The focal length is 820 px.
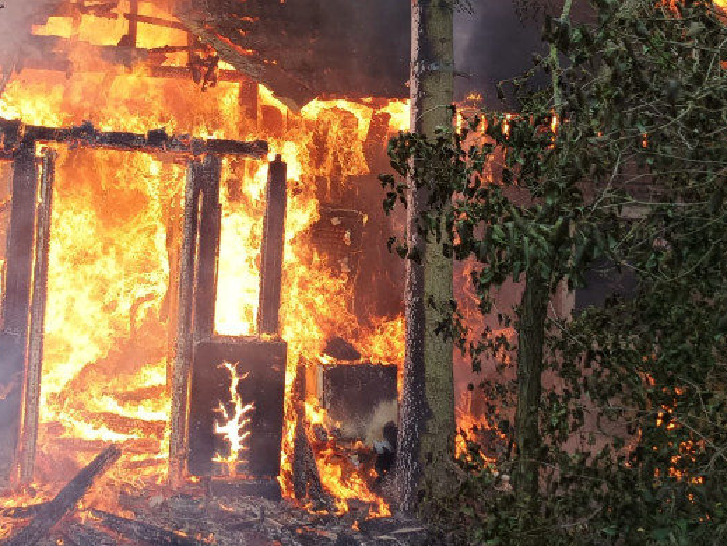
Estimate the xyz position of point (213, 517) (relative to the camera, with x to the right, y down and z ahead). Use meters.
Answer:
(-1.85, 2.94, 10.24)

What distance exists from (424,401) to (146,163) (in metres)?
6.93

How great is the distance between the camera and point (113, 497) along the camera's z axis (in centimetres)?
1043

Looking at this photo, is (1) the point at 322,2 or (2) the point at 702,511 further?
(1) the point at 322,2

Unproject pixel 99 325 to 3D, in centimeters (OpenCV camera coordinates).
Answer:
(-478, 94, 1465)

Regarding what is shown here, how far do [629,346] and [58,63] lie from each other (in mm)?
10564

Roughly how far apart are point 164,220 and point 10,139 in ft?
15.7

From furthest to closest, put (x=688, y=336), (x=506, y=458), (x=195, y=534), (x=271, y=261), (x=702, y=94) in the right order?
(x=271, y=261)
(x=195, y=534)
(x=506, y=458)
(x=688, y=336)
(x=702, y=94)

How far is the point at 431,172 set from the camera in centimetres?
533

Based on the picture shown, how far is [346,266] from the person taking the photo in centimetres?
1450

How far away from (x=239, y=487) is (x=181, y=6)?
7732 millimetres

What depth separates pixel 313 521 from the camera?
10.4m

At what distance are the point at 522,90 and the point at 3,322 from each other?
304 inches

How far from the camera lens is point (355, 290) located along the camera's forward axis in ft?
47.7

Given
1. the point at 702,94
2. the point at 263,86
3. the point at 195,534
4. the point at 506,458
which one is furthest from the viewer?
the point at 263,86

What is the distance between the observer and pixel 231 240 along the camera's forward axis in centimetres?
1287

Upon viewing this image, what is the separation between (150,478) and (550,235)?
8782mm

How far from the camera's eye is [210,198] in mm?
10966

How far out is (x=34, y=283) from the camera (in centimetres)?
1024

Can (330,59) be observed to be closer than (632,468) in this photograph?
No

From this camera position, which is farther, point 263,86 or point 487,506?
point 263,86

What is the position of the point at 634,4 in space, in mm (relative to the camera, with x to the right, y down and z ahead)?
(1444, -1441, 4397)

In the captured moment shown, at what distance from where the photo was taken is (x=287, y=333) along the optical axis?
1376cm
